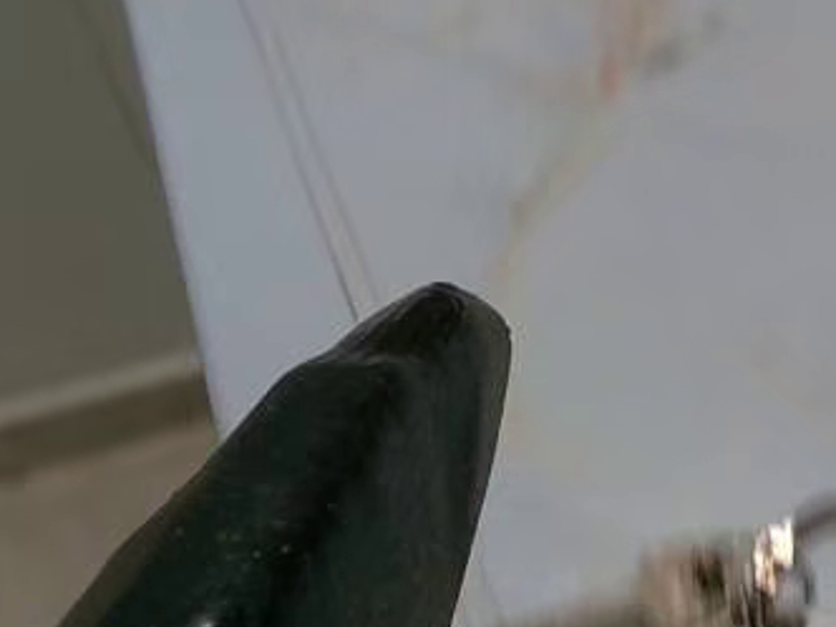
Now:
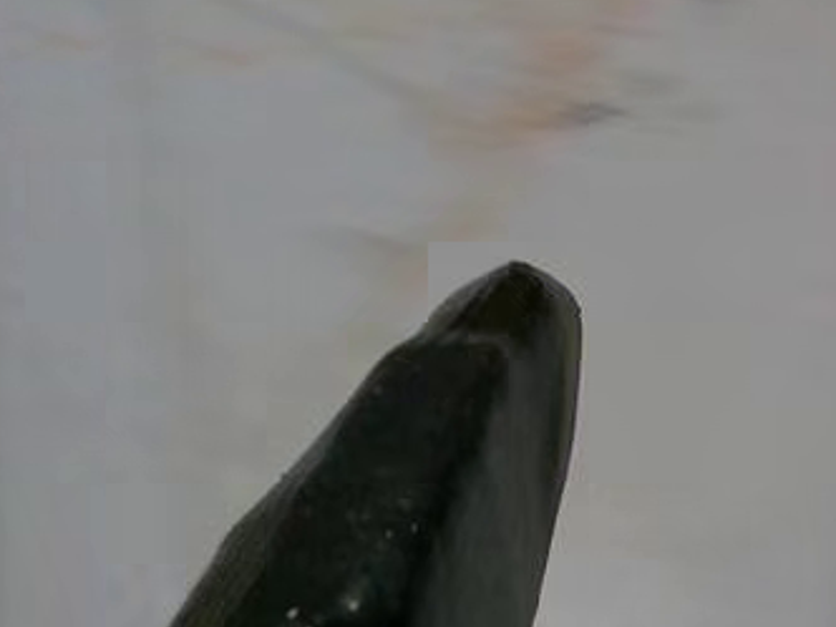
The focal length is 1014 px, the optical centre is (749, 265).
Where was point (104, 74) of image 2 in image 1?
[257, 105]
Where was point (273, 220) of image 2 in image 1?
[409, 193]
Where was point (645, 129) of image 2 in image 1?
[718, 60]
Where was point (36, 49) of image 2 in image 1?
[202, 96]
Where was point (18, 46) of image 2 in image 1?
[189, 96]
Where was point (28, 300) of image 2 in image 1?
[233, 287]
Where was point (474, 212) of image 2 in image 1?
[575, 157]
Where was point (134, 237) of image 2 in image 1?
[303, 226]
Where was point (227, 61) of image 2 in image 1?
[351, 75]
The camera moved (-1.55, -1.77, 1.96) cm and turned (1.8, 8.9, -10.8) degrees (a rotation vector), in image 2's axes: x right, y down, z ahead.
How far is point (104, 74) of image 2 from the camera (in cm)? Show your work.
Same point in image 1: (257, 105)
Lens distortion: small
With the camera's turn undone = (257, 105) rotated by (-1.8, -8.9, 10.8) degrees = (90, 12)
Parallax in y = 12 − 74 = -62 px
Pixels from centre = 12 − 265 = -253 px
Depth = (focal length × move down − pixels from centre × move ahead) / parallax = (1014 × (-1.77) − (-253) × 1.96) / (-62) = (-1794.78 − (-495.88)) / (-62) = -1298.9 / (-62) = 21.0 cm
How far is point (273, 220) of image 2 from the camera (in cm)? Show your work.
Same point in image 1: (409, 193)
Lens distortion: small
With the camera's turn undone = (409, 193) rotated by (-1.8, -8.9, 10.8) degrees = (243, 139)
Parallax in y = 139 − 220 = -81 px
Pixels from centre = 139 − 265 = -126 px
Depth = (focal length × move down − pixels from centre × move ahead) / parallax = (1014 × (-1.77) − (-126) × 1.96) / (-81) = (-1794.78 − (-246.96)) / (-81) = -1547.82 / (-81) = 19.1 cm
